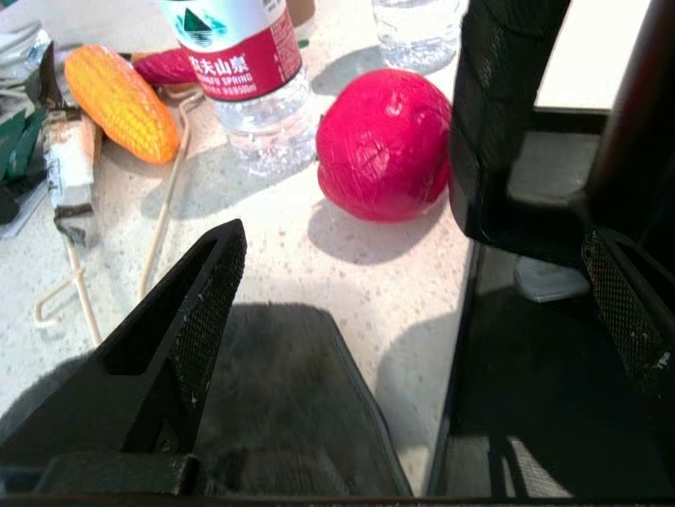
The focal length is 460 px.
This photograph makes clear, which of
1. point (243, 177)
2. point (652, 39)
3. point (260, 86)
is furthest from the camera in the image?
point (243, 177)

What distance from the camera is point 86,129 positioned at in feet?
1.150

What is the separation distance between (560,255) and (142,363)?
139mm

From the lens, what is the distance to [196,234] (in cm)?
29.1

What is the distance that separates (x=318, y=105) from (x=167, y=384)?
0.305 m

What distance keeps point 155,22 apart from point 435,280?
453 millimetres

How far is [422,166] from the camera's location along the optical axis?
0.218 metres

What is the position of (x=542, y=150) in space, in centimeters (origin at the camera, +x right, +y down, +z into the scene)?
(12.5, -6.3, 26.6)

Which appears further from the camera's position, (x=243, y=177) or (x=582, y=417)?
(x=243, y=177)

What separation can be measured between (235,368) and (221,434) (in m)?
0.030

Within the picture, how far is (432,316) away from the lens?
0.733ft

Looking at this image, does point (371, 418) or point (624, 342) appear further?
point (371, 418)

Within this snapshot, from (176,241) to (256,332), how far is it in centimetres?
10.4

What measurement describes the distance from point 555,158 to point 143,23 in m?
0.466

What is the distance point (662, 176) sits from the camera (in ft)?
0.426

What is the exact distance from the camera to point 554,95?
0.299m

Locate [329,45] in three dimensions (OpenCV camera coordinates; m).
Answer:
(-0.007, -0.184, 0.405)

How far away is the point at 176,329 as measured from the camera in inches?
3.44

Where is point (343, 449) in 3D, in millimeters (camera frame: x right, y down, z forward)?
(3, 79, 181)

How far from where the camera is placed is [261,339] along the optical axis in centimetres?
21.7

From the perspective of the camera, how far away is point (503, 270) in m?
0.223

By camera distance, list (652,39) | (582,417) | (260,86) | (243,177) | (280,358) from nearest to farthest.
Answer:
(652,39) < (582,417) < (280,358) < (260,86) < (243,177)

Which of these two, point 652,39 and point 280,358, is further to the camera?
point 280,358
